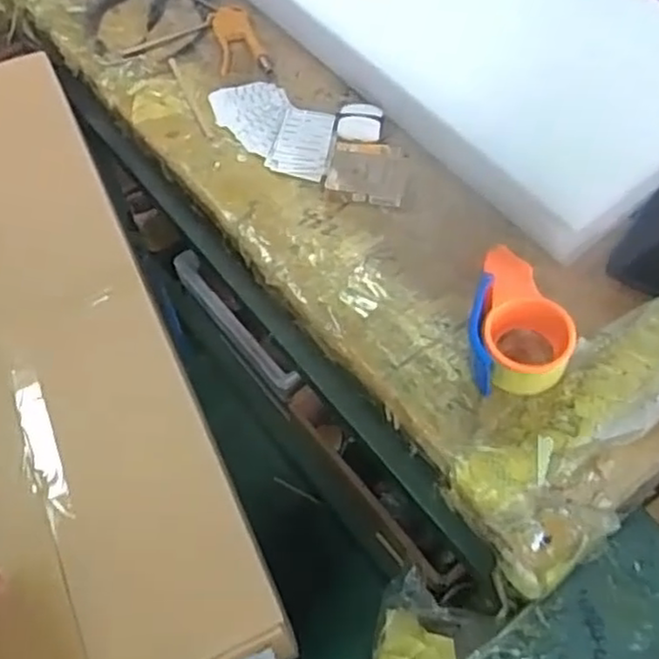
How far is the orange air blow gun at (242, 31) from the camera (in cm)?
91.1
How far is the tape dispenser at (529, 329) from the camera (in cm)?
67.0
